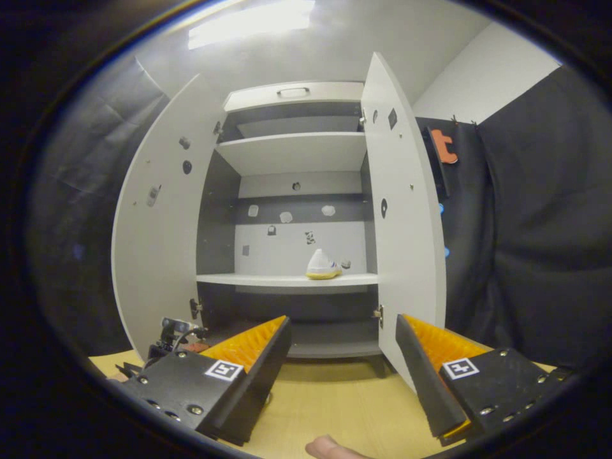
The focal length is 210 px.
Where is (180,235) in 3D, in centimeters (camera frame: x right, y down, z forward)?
(-31.3, 1.4, 43.2)

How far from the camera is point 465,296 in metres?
0.756

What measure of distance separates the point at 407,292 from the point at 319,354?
0.258 m

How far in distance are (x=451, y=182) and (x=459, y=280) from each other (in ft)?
1.992

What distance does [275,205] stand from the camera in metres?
0.808

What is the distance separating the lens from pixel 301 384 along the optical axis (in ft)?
1.233

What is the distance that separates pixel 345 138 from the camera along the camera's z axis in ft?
1.857

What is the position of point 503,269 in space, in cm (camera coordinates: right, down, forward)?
(101.8, 23.8, 66.4)

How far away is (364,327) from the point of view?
0.503m

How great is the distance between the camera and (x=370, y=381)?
1.155 feet

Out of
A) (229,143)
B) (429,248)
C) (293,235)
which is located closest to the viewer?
(429,248)

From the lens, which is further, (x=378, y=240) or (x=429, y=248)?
(x=378, y=240)

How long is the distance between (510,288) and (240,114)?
60.25 inches

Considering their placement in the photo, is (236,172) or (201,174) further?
(236,172)

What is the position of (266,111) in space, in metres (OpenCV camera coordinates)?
(-0.164, -0.481, 0.616)

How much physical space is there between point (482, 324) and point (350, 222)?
101.2 cm

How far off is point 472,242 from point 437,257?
915 mm

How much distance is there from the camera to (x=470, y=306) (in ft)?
2.429

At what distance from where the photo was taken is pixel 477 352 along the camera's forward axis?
5.9cm

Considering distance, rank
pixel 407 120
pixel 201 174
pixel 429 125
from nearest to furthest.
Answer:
pixel 407 120
pixel 201 174
pixel 429 125

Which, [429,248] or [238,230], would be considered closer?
[429,248]

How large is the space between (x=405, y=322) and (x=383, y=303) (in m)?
0.289

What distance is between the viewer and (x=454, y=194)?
2.810 ft
